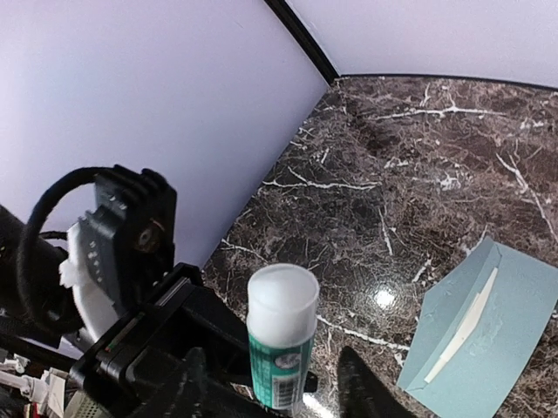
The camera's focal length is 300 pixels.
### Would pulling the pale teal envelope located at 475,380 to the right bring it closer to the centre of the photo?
no

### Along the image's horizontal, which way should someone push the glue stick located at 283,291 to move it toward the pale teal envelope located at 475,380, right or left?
right

